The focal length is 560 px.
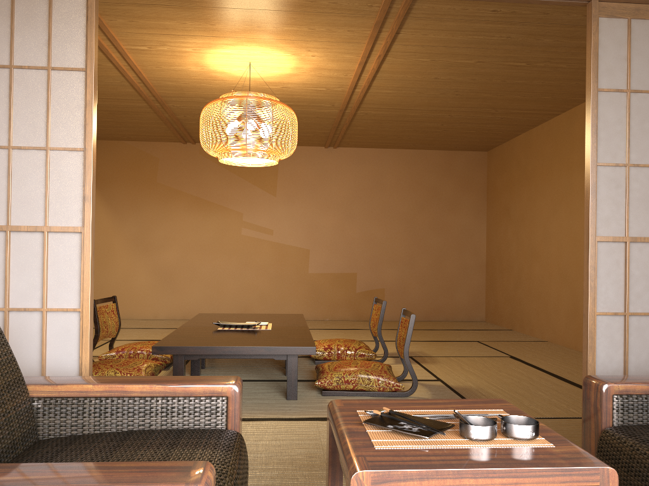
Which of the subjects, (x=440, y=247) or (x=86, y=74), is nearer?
(x=86, y=74)

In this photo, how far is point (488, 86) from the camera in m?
5.15

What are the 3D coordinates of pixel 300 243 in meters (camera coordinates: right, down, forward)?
(-0.34, -0.15, 8.05)

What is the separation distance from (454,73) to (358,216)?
3522 mm

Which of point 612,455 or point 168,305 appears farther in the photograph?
point 168,305

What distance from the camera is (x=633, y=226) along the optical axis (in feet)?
9.58

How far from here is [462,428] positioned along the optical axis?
127 centimetres

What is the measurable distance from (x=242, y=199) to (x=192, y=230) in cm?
82

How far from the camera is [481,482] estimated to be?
3.61 ft

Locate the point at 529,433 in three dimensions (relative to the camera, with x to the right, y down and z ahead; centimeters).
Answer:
(46, 40, 126)

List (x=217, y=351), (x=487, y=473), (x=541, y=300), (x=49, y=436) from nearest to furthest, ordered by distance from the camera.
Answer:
(x=487, y=473) → (x=49, y=436) → (x=217, y=351) → (x=541, y=300)

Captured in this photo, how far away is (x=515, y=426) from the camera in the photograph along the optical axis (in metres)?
1.27

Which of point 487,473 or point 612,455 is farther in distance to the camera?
point 612,455

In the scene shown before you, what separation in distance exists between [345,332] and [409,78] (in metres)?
3.16

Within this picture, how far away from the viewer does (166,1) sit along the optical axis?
11.6 feet

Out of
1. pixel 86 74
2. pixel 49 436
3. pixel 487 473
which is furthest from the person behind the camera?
pixel 86 74

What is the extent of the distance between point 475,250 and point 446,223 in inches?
22.8

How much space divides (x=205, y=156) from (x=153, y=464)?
23.9 feet

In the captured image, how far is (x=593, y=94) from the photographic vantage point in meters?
2.20

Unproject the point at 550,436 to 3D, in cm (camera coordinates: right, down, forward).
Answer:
(53, 43, 131)

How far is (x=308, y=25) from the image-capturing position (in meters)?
3.85

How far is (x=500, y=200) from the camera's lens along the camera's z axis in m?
7.74

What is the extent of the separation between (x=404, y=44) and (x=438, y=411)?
131 inches
